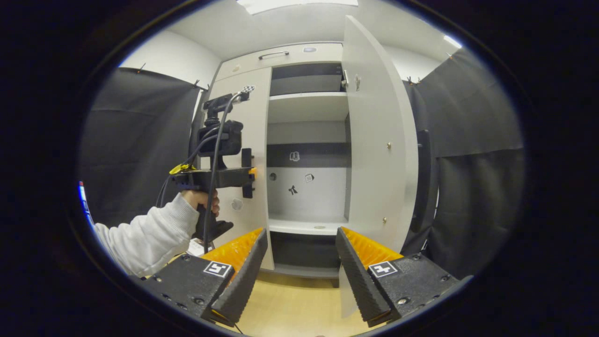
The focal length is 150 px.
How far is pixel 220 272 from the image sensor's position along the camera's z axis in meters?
0.06

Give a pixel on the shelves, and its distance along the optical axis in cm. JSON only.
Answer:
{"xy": [306, 105], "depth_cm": 44.4}

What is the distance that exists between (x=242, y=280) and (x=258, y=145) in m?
0.39

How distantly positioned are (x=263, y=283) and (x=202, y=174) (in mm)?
693

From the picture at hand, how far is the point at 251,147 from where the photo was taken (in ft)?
1.34

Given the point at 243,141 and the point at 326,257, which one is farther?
the point at 326,257

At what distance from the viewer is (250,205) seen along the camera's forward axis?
0.43 m

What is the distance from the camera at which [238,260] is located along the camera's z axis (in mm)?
85

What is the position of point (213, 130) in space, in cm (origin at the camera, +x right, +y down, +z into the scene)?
(-14.6, -7.9, 21.2)

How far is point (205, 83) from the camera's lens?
91.8cm

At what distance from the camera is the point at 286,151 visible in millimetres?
667

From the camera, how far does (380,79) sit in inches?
5.16

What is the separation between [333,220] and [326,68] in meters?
0.66

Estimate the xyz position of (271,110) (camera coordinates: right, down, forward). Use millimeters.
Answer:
(-103, -252, 493)

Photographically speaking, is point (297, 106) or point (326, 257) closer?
point (297, 106)

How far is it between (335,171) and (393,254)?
56.1cm

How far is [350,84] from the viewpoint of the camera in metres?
0.30
